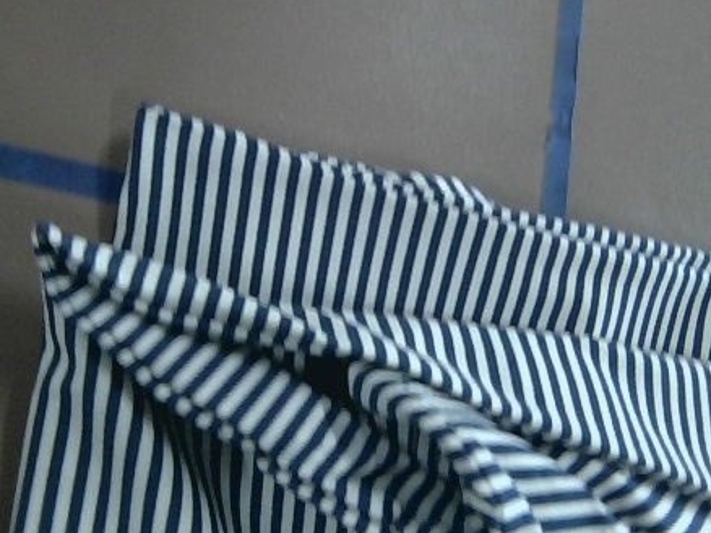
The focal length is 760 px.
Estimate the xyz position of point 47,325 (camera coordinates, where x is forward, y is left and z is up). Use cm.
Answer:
(19.3, 7.9, -1.5)

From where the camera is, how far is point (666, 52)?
0.284 metres

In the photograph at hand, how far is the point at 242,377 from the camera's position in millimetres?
198

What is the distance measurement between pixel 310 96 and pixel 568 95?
0.095 m

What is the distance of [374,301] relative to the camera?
8.76 inches

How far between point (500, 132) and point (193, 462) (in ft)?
0.474

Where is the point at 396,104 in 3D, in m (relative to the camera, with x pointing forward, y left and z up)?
(0.244, -0.013, 0.052)

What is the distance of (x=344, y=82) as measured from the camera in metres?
0.239

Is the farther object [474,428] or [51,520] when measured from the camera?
[474,428]

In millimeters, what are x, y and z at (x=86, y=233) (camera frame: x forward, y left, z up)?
(208, 75, 9)

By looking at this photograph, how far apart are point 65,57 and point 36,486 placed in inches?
4.62

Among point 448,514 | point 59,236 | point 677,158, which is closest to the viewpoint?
point 59,236

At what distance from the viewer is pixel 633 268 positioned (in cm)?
24.8

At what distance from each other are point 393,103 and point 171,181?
0.078 meters

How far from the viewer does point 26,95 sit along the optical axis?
20.8 centimetres

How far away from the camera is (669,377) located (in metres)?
0.253

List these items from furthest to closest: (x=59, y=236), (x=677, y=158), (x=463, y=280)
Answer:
(x=677, y=158) → (x=463, y=280) → (x=59, y=236)

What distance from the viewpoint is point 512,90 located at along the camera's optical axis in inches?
10.20

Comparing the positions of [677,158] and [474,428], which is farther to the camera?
[677,158]

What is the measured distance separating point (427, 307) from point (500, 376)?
1.15 inches

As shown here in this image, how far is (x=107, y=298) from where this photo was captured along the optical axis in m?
0.190

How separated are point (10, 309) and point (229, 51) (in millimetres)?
98

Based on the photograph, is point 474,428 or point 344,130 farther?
point 344,130
